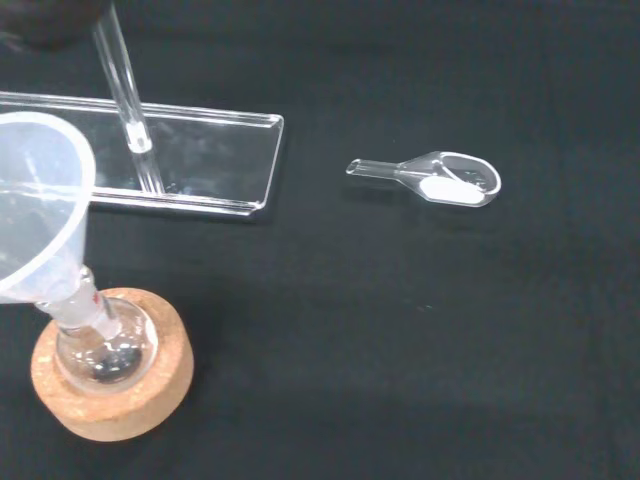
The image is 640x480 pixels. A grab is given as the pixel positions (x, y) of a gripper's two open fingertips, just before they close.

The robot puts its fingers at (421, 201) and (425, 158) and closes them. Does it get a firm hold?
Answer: Yes

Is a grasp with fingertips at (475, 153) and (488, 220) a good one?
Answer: Yes

